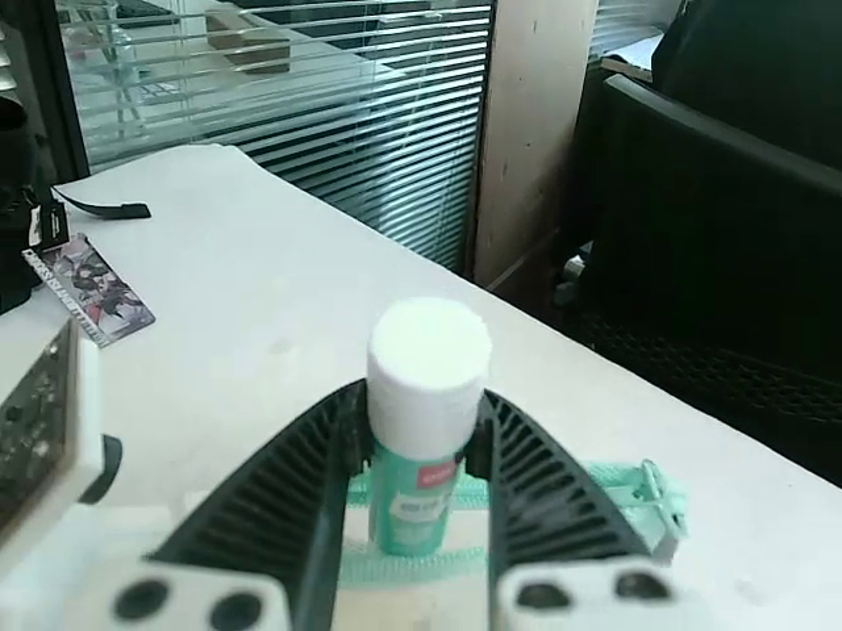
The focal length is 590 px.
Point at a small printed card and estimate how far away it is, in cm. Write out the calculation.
Location: (74, 270)
Endpoints: (65, 305), (111, 267)
Size in the image = √((111 - 65)² + (305 - 267)²) = 60 px
Actual size ≈ 4.5 cm
Distance from the camera = focal length · actual size / size in the image = 590 · 4.5 / 60 = 44.2 cm
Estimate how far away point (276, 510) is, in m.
0.096
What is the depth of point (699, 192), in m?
0.653
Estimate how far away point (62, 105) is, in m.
0.605
